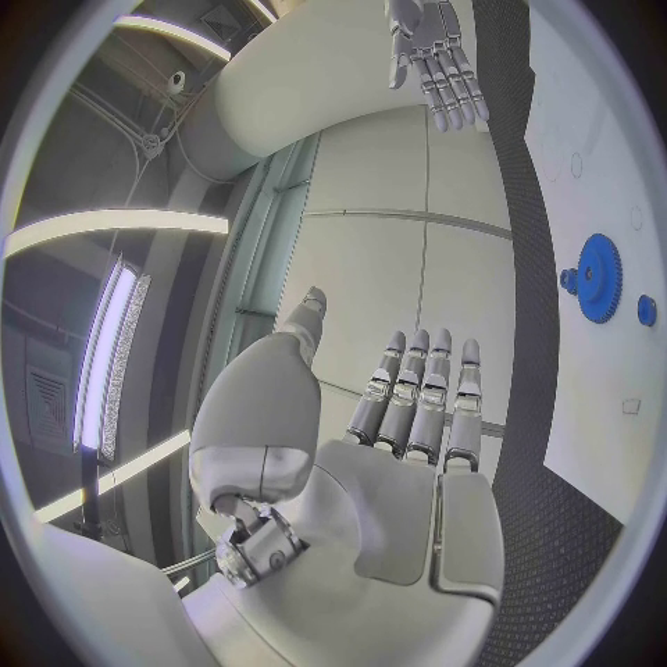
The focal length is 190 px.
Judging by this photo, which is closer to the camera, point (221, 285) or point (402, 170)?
point (402, 170)

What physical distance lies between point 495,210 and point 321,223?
1182 mm

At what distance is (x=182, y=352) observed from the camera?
1.34 meters

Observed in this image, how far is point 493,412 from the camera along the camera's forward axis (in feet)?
2.41

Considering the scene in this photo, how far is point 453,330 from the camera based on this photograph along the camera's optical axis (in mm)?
856

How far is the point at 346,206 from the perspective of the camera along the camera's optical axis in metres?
1.23

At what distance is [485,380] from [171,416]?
2382mm

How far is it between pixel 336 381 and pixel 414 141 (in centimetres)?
149.4

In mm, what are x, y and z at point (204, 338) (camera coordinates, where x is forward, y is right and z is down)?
(1349, -1102, 19)

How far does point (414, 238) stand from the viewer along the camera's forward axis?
1.02 meters

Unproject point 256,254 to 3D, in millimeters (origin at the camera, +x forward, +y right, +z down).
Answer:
(1730, -811, -648)

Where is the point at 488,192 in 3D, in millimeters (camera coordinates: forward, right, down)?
(841, 959, -728)

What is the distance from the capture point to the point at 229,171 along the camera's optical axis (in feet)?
4.76

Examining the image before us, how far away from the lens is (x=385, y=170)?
3.717 ft

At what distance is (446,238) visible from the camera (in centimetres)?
95.2

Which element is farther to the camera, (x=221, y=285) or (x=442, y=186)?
(x=221, y=285)

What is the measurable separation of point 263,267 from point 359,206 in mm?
1011

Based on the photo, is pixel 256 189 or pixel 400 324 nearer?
pixel 400 324

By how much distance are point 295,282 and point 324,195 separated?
608 millimetres

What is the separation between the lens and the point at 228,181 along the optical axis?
5.202ft

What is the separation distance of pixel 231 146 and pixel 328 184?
0.93m
